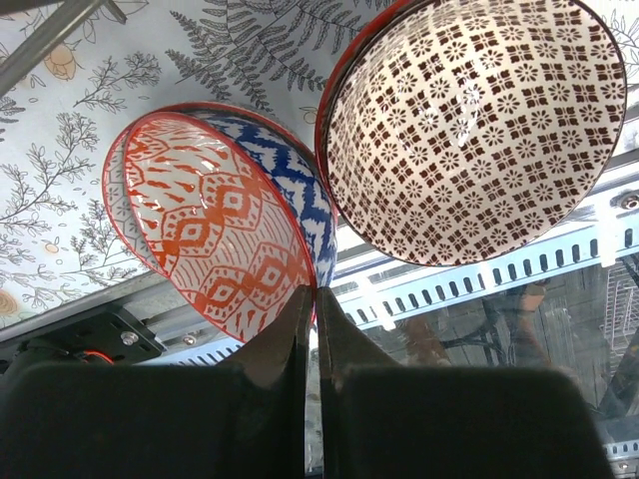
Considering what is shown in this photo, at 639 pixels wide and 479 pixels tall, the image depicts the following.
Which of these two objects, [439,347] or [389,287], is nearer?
[389,287]

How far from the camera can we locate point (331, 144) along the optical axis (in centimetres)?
16.6

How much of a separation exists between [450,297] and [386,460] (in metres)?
0.299

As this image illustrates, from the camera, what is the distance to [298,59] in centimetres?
20.1

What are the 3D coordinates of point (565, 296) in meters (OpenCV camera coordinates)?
(0.196, 0.041, 0.307)

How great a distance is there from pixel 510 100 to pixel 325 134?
0.090m

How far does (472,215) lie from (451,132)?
0.044 meters

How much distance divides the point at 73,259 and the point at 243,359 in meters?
0.273

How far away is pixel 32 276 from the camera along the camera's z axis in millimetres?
304

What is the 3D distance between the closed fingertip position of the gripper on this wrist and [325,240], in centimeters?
2.1

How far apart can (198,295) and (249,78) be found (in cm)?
11.9

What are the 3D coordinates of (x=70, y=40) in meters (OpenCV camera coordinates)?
(-0.126, -0.103, 0.192)

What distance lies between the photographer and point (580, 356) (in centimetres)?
35.6

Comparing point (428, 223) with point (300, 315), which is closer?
point (300, 315)

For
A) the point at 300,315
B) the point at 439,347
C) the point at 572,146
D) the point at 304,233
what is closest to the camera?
the point at 300,315

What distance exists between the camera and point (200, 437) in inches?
1.18

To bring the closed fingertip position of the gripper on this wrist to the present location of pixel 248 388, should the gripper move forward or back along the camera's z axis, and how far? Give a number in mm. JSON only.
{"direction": "back", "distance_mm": 110}

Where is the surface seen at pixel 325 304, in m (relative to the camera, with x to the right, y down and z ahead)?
(0.002, 0.019, 0.123)

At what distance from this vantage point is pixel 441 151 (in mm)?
205

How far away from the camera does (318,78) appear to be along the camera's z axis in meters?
0.207

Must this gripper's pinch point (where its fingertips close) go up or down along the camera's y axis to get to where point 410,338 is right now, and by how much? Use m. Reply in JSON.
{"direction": "down", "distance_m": 0.064}

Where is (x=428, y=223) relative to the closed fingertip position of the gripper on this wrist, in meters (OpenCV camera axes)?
(0.059, -0.030, 0.051)

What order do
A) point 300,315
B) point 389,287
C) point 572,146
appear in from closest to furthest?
point 300,315
point 572,146
point 389,287

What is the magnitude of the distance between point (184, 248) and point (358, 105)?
4.48 inches

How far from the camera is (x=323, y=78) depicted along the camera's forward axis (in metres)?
0.206

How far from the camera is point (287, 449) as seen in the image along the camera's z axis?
0.201ft

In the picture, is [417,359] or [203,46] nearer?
[203,46]
